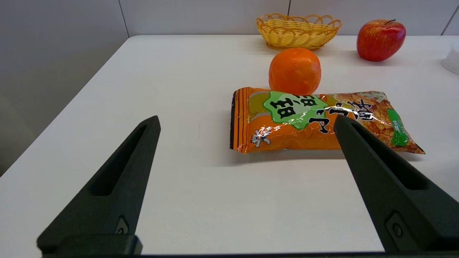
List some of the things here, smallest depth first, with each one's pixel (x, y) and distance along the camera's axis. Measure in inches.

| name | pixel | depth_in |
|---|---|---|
| orange snack bag | [262, 119] | 10.4 |
| orange fruit | [296, 71] | 12.3 |
| red apple | [378, 40] | 17.3 |
| yellow wicker basket | [278, 30] | 18.7 |

